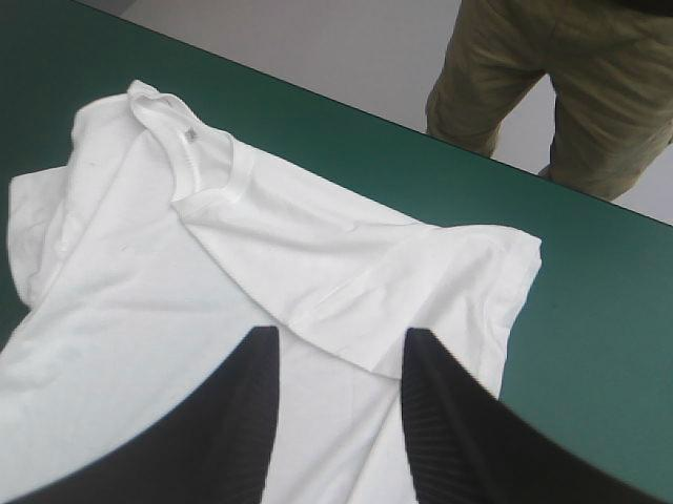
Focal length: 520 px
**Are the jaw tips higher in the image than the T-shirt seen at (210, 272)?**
no

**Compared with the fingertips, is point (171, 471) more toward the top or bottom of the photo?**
bottom

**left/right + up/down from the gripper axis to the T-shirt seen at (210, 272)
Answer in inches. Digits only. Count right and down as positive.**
[-5.0, 6.0]

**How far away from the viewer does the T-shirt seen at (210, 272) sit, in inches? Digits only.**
20.5

